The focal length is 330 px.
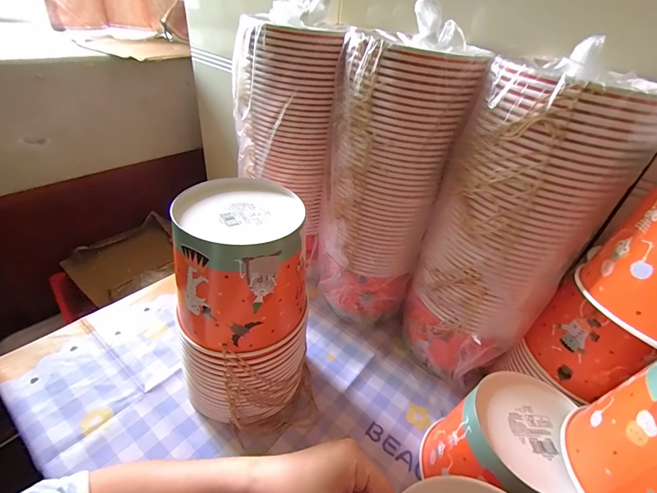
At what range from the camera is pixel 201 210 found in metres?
0.344

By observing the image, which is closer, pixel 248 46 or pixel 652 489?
pixel 652 489

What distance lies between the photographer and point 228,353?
353 millimetres

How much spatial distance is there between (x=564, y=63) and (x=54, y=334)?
2.402 feet

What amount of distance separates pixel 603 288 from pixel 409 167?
0.750 feet

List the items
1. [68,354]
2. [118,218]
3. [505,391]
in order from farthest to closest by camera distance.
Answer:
[118,218] > [68,354] > [505,391]

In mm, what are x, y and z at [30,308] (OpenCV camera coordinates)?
(-811, 168, 910)

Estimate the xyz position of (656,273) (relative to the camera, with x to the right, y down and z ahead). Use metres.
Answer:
(0.264, 0.022, 0.269)

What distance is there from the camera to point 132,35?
1251 millimetres

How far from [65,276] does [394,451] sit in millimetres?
930

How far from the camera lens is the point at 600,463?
0.953 feet

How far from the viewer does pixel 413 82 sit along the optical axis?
1.179 feet

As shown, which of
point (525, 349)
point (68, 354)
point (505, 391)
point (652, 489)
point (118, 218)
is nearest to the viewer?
point (652, 489)

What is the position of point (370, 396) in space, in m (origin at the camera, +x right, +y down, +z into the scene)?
(0.063, 0.225, 0.500)

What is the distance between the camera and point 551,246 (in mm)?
346

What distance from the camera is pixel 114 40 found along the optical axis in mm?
1146

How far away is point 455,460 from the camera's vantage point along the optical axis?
0.363m

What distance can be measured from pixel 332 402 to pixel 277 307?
8.66 inches

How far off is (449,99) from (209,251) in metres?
0.294

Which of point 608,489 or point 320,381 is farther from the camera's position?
point 320,381

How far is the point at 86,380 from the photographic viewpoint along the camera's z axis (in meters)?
0.461

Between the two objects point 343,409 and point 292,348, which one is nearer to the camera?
point 292,348

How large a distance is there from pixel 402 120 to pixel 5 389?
608mm
